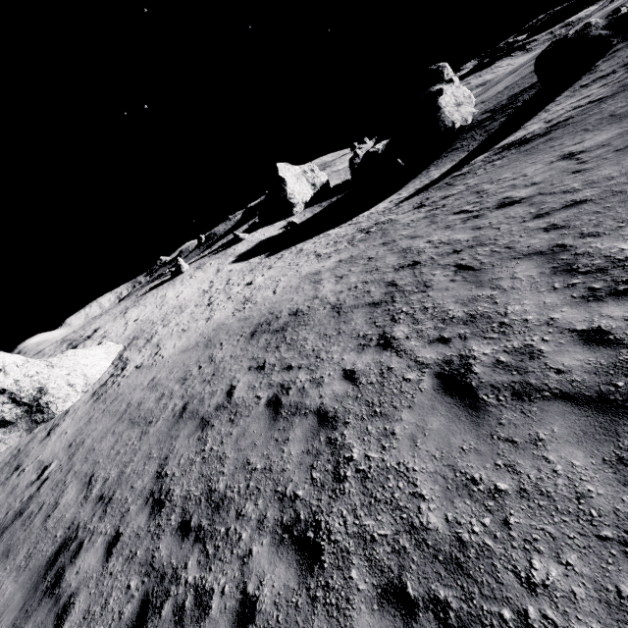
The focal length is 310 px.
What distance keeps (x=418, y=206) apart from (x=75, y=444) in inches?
794

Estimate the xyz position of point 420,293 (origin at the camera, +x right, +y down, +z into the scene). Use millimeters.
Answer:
(2773, -524, 8180)

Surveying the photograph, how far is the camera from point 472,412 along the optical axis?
4.43 m

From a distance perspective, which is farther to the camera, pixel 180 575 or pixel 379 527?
pixel 180 575

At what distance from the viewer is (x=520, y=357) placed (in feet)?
15.6

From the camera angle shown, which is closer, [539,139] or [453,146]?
[539,139]

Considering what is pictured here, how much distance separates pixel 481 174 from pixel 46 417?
25.2m

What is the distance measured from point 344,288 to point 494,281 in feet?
18.2

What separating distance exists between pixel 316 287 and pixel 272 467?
9128 mm

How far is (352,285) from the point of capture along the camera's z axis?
37.9 ft

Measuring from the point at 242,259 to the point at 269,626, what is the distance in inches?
1312

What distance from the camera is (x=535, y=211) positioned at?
8.47m

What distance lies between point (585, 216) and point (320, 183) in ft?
157

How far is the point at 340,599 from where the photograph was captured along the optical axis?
3.45 metres

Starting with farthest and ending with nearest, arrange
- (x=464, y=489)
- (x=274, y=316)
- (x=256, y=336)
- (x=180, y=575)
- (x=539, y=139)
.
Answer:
(x=539, y=139) → (x=274, y=316) → (x=256, y=336) → (x=180, y=575) → (x=464, y=489)

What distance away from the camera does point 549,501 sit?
3.15 m

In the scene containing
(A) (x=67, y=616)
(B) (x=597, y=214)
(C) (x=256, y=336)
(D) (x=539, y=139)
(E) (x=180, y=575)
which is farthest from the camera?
(D) (x=539, y=139)

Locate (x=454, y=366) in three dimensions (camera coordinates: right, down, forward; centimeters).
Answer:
(239, 89, 533)

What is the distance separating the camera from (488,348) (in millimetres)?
5262

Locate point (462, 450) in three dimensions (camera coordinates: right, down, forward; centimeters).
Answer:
(192, 177, 405)

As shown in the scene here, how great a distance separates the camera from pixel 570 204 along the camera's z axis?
7660 mm

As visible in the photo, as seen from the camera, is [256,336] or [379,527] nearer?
[379,527]

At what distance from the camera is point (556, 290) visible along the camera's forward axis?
18.0ft
